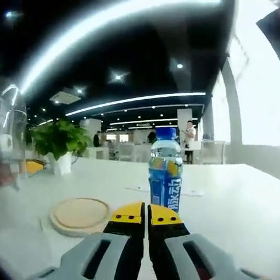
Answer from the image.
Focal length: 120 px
Find the depth of the bottle at 165,169. Use a full sentence.
The bottle at 165,169 is at a depth of 0.2 meters.
How far away from the viewer does the spot at 248,115 sit? Use a full sentence.
The distance from the camera to the spot at 248,115 is 1.3 meters.
Give me the depth of the spot at 215,108. Use a full sentence.
The spot at 215,108 has a depth from the camera of 3.4 meters.
Checking: how far is the spot at 128,111 from my camera right now? Use a full sentence.
In camera coordinates, the spot at 128,111 has a depth of 5.3 meters.
How far from the camera would you say the spot at 117,40 is? Use a full sentence.
From the lens, the spot at 117,40 is about 1.8 meters away.
Relative to the camera, is the spot at 95,51 nearer than the spot at 225,93? Write 1 for yes and 0 for no.
1
